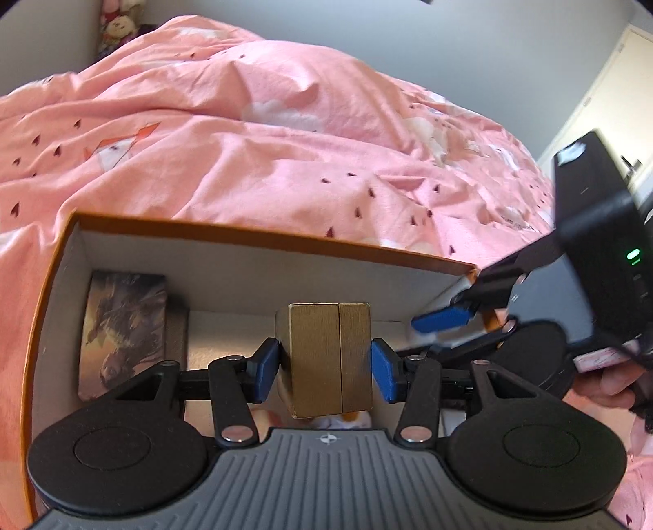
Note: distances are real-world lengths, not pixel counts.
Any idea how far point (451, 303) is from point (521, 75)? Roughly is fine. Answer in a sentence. The real-world distance between point (451, 303) and point (521, 75) is approximately 88 in.
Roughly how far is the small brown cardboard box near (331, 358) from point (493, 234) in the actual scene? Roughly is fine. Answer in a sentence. A string stretched from the small brown cardboard box near (331, 358) to point (493, 234) would measure 12 in.
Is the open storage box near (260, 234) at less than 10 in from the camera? yes
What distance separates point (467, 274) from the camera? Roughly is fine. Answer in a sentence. Point (467, 274) sits 9 in from the camera.
